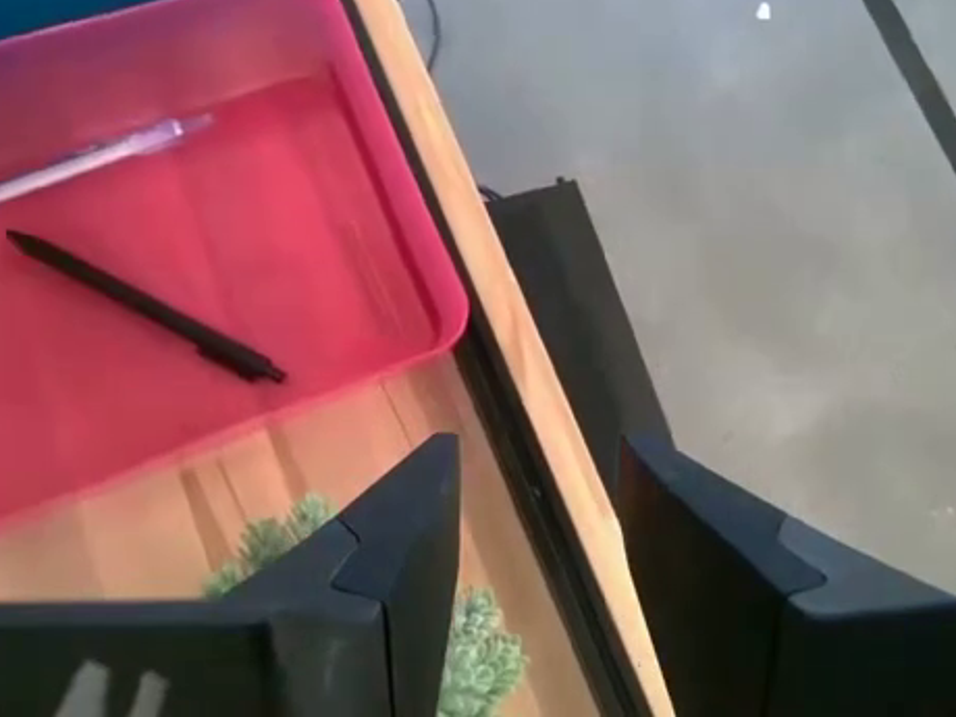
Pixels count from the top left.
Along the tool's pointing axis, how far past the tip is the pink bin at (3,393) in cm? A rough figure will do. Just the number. 19
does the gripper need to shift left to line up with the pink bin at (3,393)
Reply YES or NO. YES
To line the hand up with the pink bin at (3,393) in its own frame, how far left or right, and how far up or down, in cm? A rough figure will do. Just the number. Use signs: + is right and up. -23, -8
